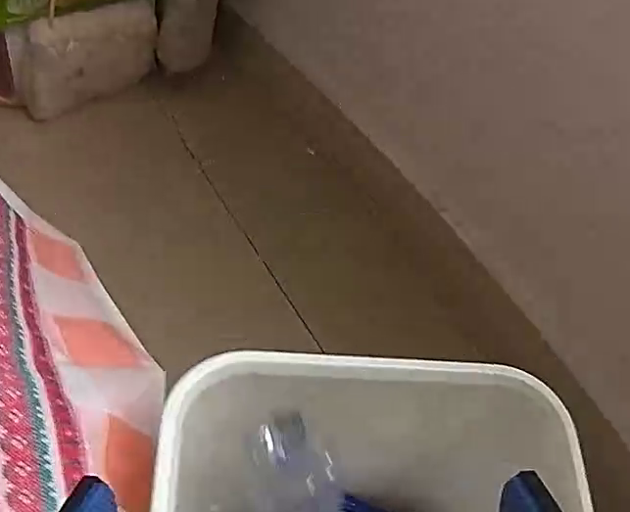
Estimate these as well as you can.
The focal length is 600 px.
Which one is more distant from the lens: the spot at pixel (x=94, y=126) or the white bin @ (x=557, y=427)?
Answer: It's the spot at pixel (x=94, y=126).
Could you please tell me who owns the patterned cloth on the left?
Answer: I can't tell from the photo who owns the patterned cloth.
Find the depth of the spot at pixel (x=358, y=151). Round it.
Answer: About 77 cm from the camera.
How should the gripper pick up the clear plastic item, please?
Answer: Grip it gently from above so that the thin plastic isn't crushed, and lift it straight up to clear the surrounding walls.
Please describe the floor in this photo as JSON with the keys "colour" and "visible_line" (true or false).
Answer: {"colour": "brown", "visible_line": true}
